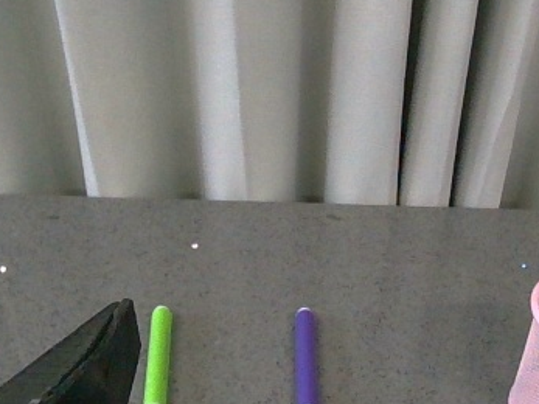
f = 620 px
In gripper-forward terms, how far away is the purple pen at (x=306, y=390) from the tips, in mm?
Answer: roughly 229 mm
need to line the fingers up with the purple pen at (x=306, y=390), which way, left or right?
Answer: left
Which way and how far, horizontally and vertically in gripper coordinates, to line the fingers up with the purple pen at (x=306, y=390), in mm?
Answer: left 22 mm, down 263 mm
